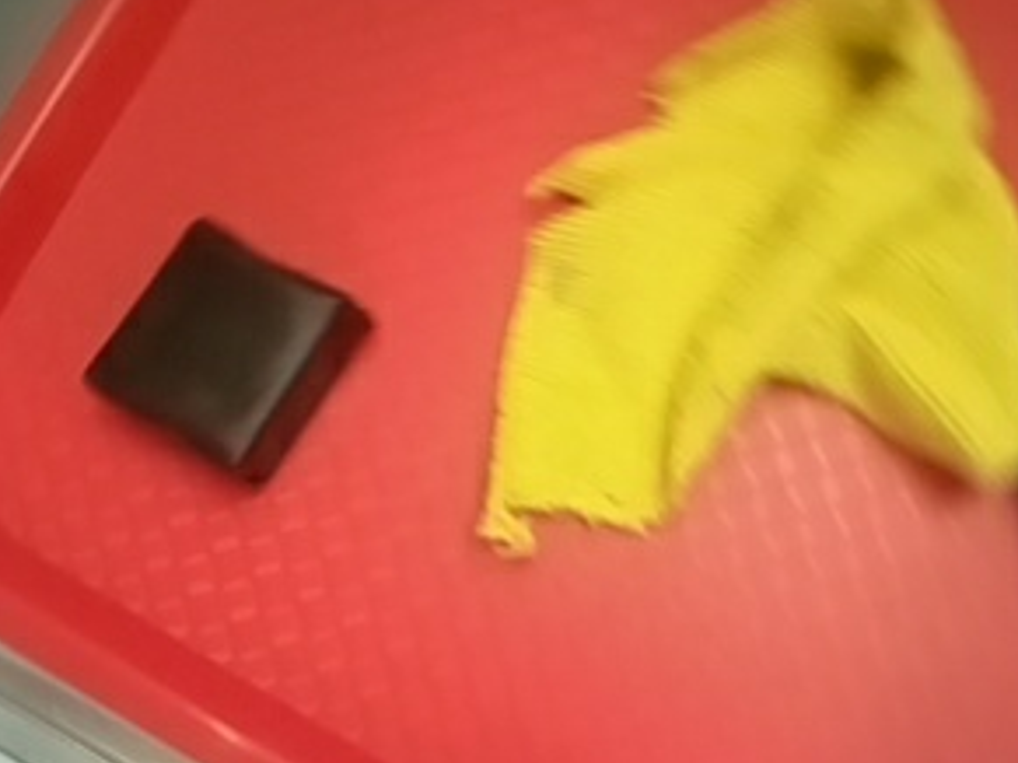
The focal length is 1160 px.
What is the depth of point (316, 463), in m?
0.259
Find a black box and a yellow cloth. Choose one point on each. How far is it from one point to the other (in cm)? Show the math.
Black box: pixel (229, 344), depth ≈ 24.1 cm
Yellow cloth: pixel (788, 243), depth ≈ 24.4 cm
Offset across the image ≈ 12.0 cm
Depth offset = 24.4 − 24.1 = 0.3 cm
Distance = √(offset across the image² + depth offset²) = √(12.0² + 0.3²) = 12.0 cm
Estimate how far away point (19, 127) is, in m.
0.257
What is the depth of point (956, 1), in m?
0.274
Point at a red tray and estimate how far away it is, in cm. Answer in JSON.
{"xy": [680, 705], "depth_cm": 25.2}
